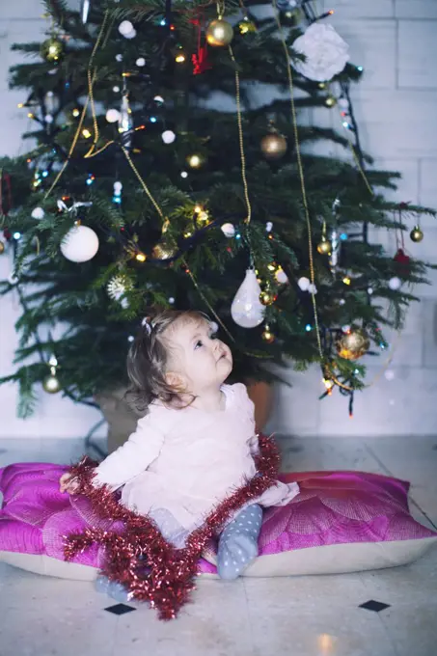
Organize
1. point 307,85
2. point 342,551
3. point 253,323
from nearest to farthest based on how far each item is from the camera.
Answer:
point 342,551 → point 253,323 → point 307,85

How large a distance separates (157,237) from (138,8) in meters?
0.79

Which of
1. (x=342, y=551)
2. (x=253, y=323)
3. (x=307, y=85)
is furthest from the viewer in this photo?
(x=307, y=85)

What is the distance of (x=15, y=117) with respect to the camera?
3.37 m

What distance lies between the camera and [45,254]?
2.81m

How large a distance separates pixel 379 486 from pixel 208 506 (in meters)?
0.58

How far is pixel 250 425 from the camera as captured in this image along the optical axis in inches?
84.4

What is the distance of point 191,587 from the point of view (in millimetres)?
1791

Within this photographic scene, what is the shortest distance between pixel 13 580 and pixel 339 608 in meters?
0.78

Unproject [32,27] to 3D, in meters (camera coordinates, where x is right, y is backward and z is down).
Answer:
(-0.79, -3.34, -1.28)

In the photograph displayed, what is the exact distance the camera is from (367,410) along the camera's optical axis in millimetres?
3527

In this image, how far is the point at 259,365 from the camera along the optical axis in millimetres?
3027

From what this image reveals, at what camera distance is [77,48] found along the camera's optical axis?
280cm

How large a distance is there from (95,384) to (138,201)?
0.67 meters

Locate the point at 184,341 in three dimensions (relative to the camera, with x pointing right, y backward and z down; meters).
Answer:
(-0.09, -2.07, 0.04)

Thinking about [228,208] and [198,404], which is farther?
[228,208]

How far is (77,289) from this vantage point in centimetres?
290

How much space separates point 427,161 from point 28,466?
7.18 feet

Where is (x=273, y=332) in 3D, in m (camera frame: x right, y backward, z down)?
(0.20, -2.83, 0.02)

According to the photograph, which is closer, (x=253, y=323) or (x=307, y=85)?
(x=253, y=323)

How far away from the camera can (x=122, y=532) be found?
1901 mm

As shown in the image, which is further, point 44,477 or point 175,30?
point 175,30

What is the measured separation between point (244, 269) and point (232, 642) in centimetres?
158
